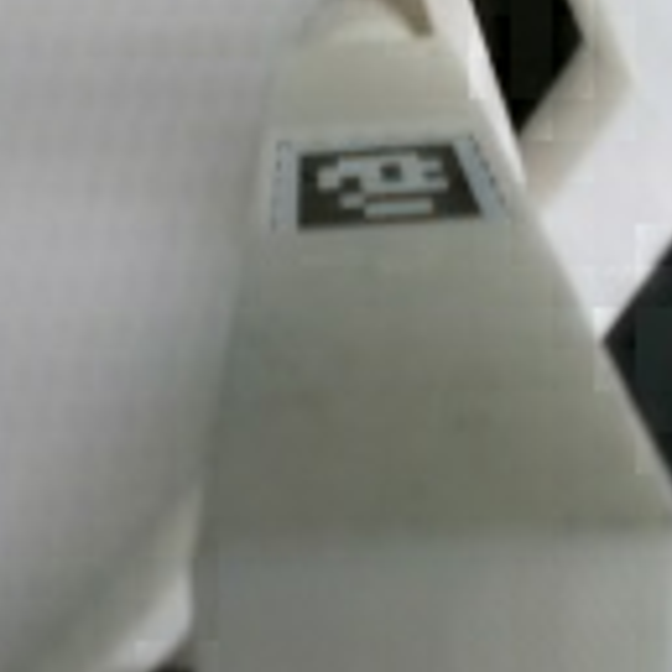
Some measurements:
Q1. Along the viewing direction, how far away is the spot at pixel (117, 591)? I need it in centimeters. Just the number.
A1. 19.6

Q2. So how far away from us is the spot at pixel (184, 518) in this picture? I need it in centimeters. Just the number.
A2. 19.3

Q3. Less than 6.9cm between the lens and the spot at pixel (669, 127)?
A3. No

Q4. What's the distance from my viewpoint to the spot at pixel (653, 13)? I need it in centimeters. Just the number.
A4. 15.3

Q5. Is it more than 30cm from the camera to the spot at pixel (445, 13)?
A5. No

